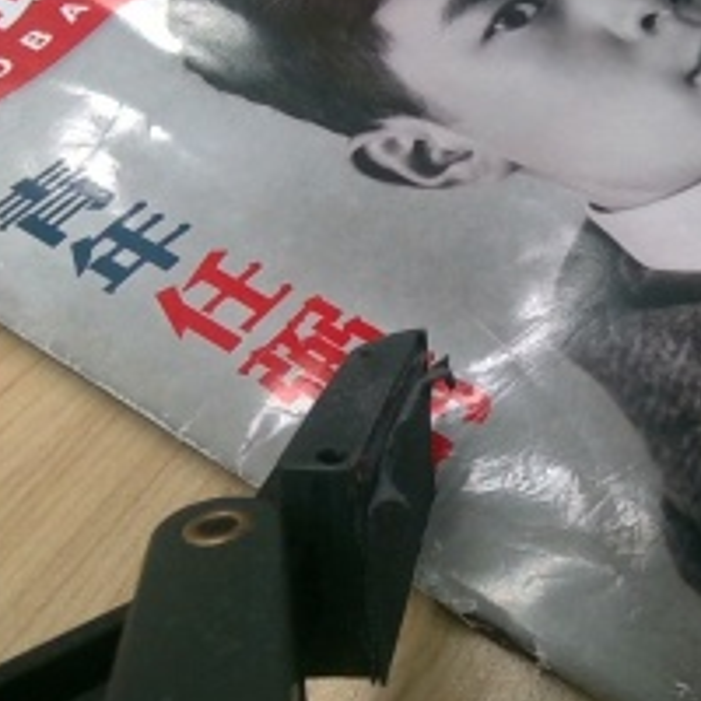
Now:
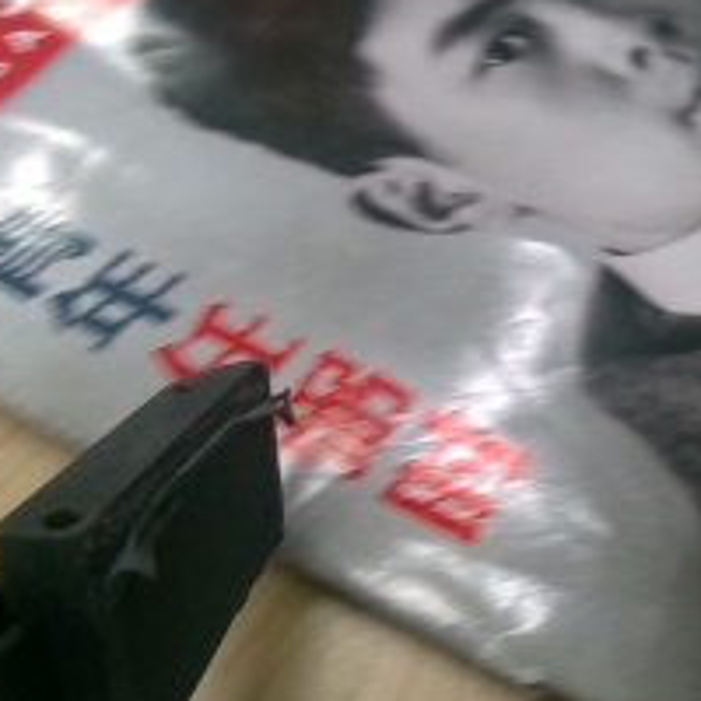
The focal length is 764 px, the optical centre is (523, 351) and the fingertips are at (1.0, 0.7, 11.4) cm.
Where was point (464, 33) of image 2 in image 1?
[476, 1]
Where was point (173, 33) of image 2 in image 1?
[203, 4]
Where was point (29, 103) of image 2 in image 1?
[72, 69]
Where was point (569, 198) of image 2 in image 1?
[562, 156]
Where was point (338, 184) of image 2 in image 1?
[340, 141]
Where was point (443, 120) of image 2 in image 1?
[447, 82]
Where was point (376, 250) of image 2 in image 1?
[369, 203]
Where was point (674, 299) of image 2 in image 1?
[656, 256]
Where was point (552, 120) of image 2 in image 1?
[553, 82]
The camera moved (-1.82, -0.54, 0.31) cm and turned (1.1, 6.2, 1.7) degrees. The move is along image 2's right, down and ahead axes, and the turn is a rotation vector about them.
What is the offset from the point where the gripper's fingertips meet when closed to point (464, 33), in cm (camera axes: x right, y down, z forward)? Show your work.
Match in image 1: (476, 1)
Lens distortion: small
With the camera's turn undone = (476, 1) rotated by (-1.1, -6.2, -1.7) degrees = (383, 17)
Parallax in x = 383 - 464 = -81 px
Pixels from centre = 383 - 523 = -140 px
Depth = (focal length × move right - pixels from centre × move ahead) / parallax = (764 × (-1.82) - (-140) × 0.31) / (-81) = (-1390.48 - (-43.4)) / (-81) = -1347.08 / (-81) = 16.6 cm
Right of the camera = (x - centre x) × depth / focal length = (464 - 523) × 16.6 / 764 = -1.3 cm
Down from the camera = (y - centre y) × depth / focal length = (33 - 351) × 16.6 / 764 = -6.9 cm
From the fingertips = (right, down, depth) - fingertips = (-1.3, -6.9, 16.6) - (1.0, 0.7, 11.4) = (-2.3, -7.6, 5.2) cm
Would closing now pinch that exact spot? no
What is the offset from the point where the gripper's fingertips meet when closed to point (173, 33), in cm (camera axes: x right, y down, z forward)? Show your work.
Match in image 1: (203, 4)
Lens distortion: small
With the camera's turn undone = (203, 4) rotated by (-1.1, -6.2, -1.7) degrees = (93, 15)
Parallax in x = 93 - 173 = -80 px
Pixels from centre = 93 - 523 = -430 px
Depth = (focal length × move right - pixels from centre × move ahead) / parallax = (764 × (-1.82) - (-430) × 0.31) / (-80) = (-1390.48 - (-133.3)) / (-80) = -1257.18 / (-80) = 15.7 cm
Right of the camera = (x - centre x) × depth / focal length = (173 - 523) × 15.7 / 764 = -7.2 cm
Down from the camera = (y - centre y) × depth / focal length = (33 - 351) × 15.7 / 764 = -6.5 cm
From the fingertips = (right, down, depth) - fingertips = (-7.2, -6.5, 15.7) - (1.0, 0.7, 11.4) = (-8.2, -7.2, 4.3) cm
Would closing now pinch that exact spot? no
